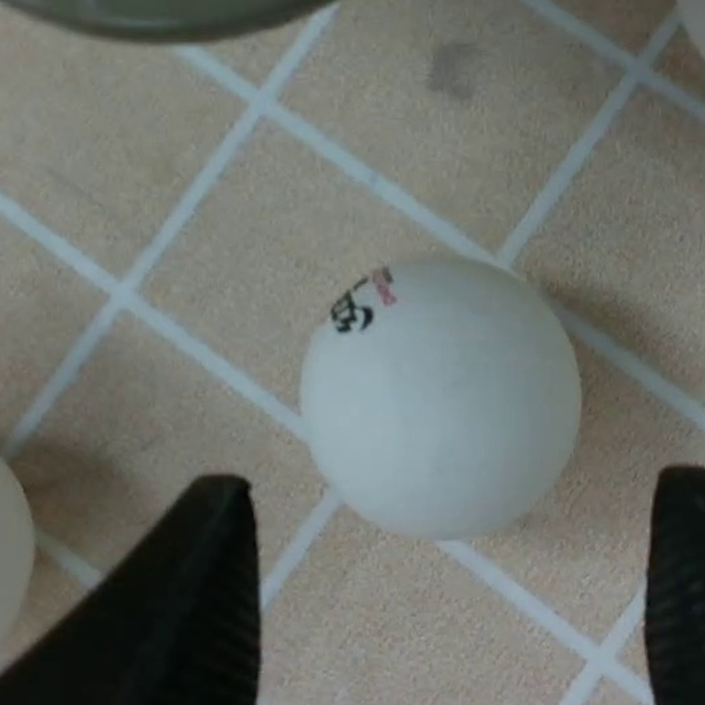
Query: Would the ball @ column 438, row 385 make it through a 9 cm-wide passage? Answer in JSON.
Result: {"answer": true}
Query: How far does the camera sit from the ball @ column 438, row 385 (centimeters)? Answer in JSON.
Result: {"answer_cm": 15.9}
